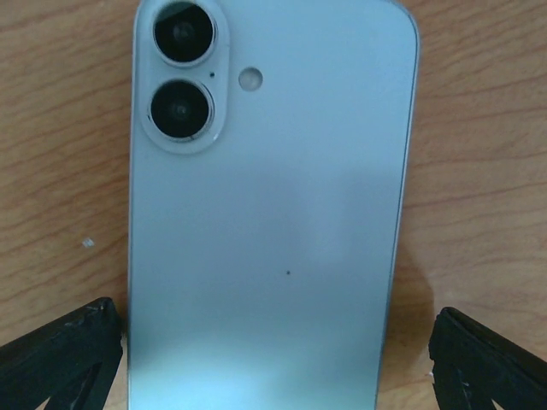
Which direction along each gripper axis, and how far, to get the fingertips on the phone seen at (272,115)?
2 mm to the left, 54 mm up, 14 mm forward
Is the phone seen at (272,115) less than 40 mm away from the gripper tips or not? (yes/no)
No
